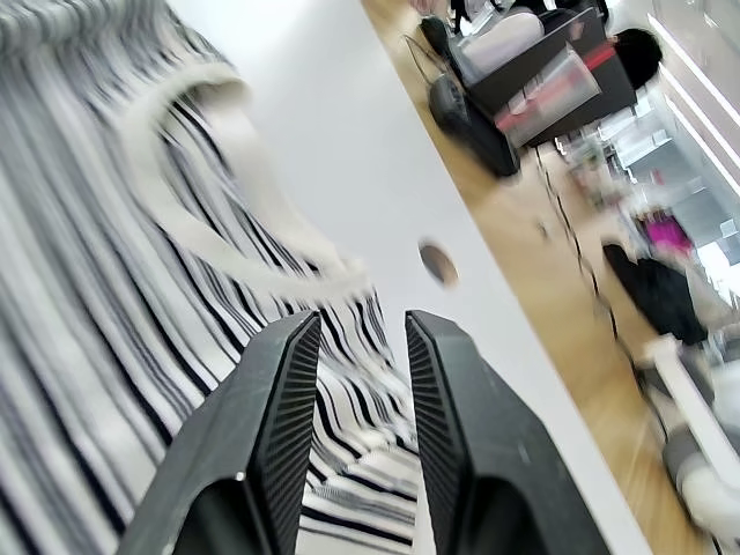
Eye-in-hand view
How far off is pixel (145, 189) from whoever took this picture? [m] 0.147 meters
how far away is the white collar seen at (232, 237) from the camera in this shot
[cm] 16.6 centimeters
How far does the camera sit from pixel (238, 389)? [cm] 6.4 centimeters
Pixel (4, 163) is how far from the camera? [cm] 11.8 centimeters
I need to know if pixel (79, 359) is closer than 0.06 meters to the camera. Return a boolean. False
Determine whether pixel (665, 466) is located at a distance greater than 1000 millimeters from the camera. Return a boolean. False
